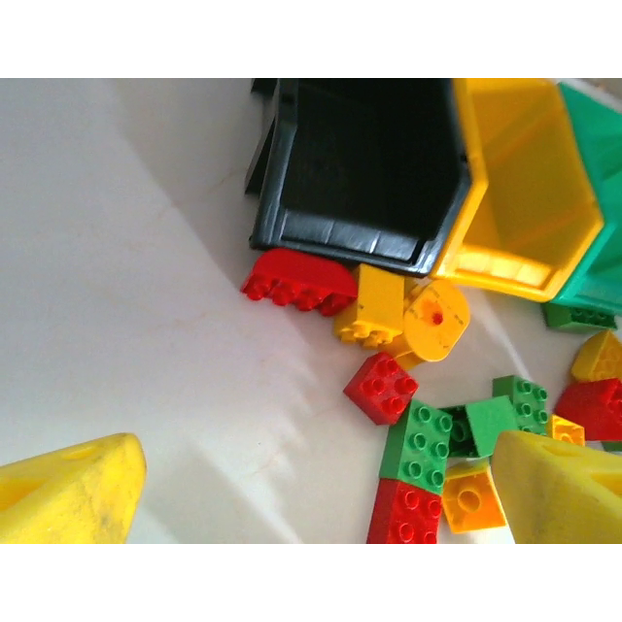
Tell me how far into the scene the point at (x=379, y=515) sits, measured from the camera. roughly 21.1 centimetres
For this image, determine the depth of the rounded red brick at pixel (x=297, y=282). roughly 21.2 centimetres
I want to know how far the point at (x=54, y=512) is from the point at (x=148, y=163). roughly 21.8 centimetres
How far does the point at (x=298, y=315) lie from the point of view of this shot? roughly 24.1 centimetres
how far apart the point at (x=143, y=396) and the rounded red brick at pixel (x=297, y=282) roughly 9.9 centimetres
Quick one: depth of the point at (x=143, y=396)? roughly 19.2 centimetres
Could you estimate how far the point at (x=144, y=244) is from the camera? roughly 21.7 centimetres
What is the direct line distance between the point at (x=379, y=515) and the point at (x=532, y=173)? roughly 28.2 centimetres
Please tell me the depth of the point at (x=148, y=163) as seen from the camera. roughly 23.4 centimetres
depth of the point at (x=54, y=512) roughly 6.5 centimetres
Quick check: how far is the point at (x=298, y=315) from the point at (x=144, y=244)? roughly 9.9 centimetres
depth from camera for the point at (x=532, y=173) roughly 30.7 centimetres
